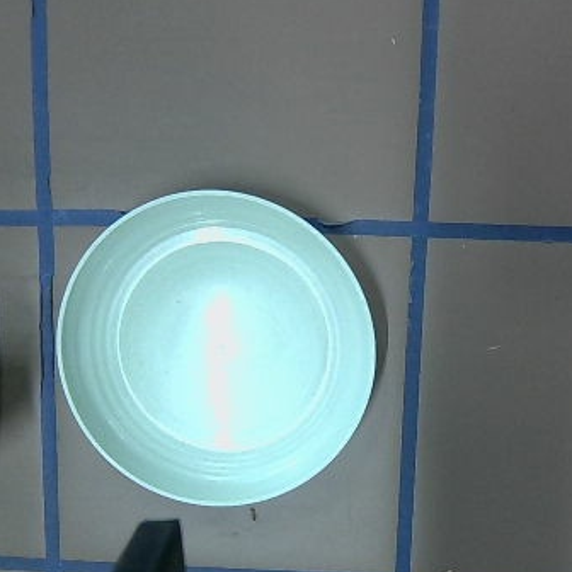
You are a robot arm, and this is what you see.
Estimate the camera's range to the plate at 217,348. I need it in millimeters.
512 mm.
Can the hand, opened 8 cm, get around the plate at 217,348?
No.
